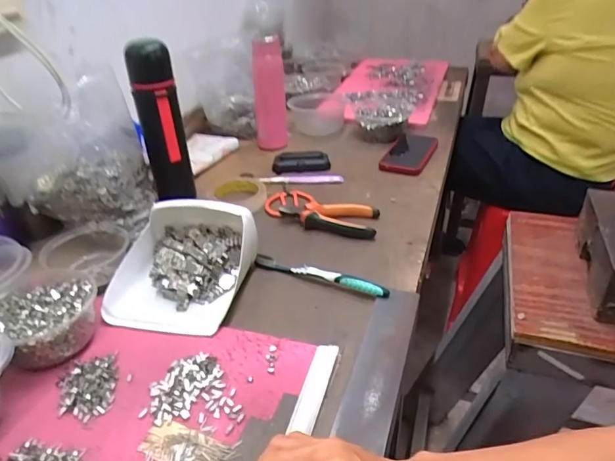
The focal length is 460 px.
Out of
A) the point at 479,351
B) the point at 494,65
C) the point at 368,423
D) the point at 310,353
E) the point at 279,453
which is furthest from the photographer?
the point at 494,65

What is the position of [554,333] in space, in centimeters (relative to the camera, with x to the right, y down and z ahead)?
(29.7, 12.4, 55.8)

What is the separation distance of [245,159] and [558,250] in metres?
0.64

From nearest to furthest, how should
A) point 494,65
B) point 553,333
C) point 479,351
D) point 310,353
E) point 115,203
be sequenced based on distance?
point 310,353, point 553,333, point 115,203, point 479,351, point 494,65

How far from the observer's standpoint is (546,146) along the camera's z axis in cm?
114.6

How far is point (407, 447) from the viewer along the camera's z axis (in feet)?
3.72

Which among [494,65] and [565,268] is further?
[494,65]

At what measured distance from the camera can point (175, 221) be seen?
2.128 ft

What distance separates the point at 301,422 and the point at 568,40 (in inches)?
41.58

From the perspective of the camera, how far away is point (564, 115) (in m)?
1.12

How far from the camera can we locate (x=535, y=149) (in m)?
1.19

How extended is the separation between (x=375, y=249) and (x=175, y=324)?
11.86 inches

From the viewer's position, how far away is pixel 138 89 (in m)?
0.67

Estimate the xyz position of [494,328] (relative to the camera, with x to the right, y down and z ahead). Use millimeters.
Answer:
(375, 196, 932)

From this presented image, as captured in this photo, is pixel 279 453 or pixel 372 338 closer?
pixel 279 453

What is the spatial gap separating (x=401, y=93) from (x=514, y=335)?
859 millimetres

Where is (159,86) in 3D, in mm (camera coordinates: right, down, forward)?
(-215, -209, 672)

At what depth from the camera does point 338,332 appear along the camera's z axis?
522mm

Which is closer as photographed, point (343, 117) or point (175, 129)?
point (175, 129)

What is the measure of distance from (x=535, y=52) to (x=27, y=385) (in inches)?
47.87

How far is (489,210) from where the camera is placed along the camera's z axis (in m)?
1.29

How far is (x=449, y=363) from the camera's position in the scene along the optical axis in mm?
996

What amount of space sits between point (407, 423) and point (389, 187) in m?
0.65
